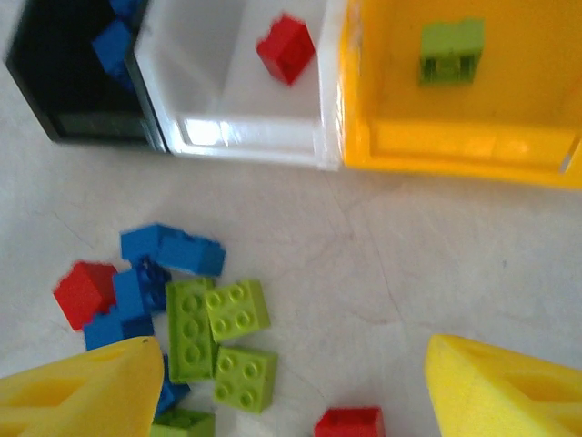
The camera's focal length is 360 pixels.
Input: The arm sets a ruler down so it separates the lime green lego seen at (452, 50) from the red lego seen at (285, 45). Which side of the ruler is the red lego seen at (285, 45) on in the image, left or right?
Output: left
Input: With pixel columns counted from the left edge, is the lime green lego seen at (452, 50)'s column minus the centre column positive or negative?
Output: positive
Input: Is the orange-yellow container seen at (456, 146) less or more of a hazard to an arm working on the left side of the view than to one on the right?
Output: less
